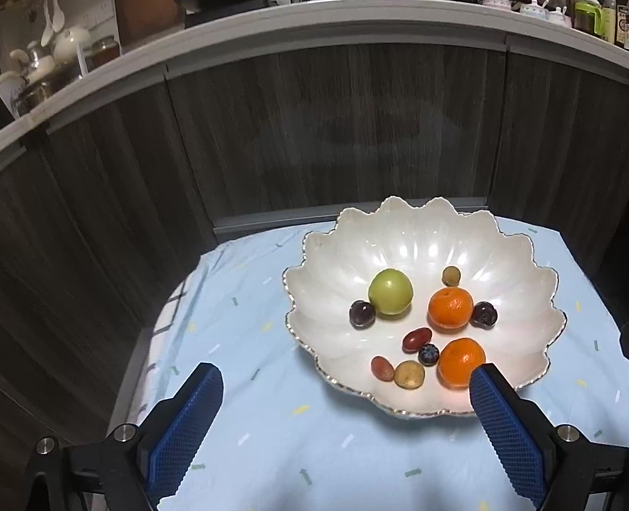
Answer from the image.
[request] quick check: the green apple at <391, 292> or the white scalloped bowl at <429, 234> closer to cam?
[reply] The green apple.
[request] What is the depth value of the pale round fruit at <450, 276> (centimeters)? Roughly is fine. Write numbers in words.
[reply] Thirty-six centimetres.
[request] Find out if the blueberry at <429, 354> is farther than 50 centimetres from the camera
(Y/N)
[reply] N.
